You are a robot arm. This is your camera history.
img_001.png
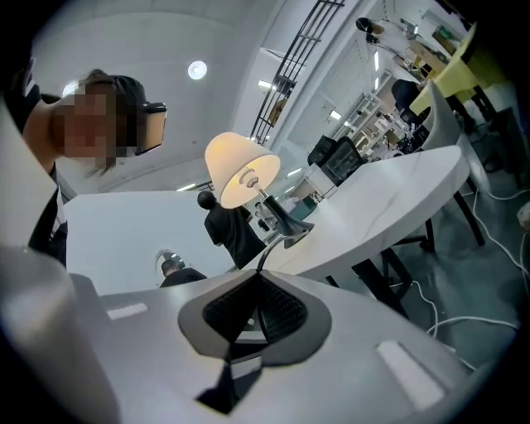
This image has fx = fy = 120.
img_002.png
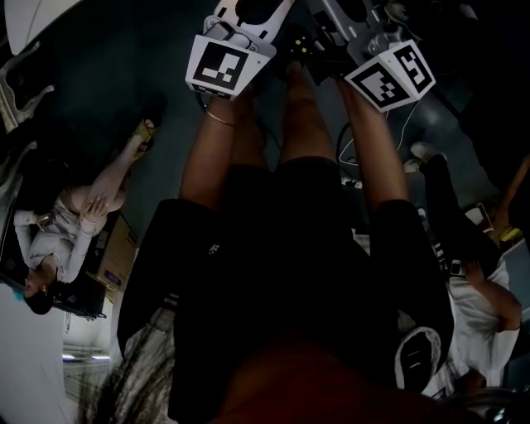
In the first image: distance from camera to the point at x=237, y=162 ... 27 cm
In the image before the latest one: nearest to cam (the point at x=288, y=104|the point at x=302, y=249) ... the point at x=302, y=249
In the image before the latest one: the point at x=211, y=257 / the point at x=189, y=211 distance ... 95 cm
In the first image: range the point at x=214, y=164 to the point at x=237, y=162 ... 8 cm
